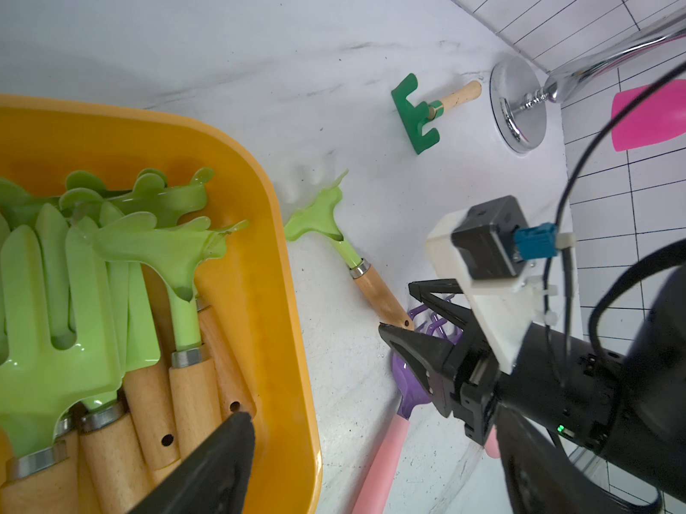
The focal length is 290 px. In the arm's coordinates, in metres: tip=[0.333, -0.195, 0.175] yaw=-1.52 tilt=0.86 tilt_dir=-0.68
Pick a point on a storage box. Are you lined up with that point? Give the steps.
Storage box: pixel (279, 284)
Going straight down, the gripper lands at: (241, 353)
Error right in the picture ~ 0.006 m
Error up in the picture ~ 0.046 m
Picture right, in the arm's axes = (cos(yaw), sin(yaw)) = (cos(-1.52), sin(-1.52)) = (0.051, -0.999)
Picture up, in the arm's axes = (-sin(yaw), cos(yaw)) = (0.999, 0.051)
Move = error right * picture right + error up * picture up = 0.006 * (0.051, -0.999) + 0.046 * (0.999, 0.051) = (0.046, -0.004) m
New position = tip + move = (0.333, -0.195) + (0.046, -0.004) = (0.379, -0.199) m
Length of the move = sqrt(0.046**2 + (-0.004)**2) = 0.046 m
Lined up (within 0.02 m)? 0.046 >= 0.02, so no
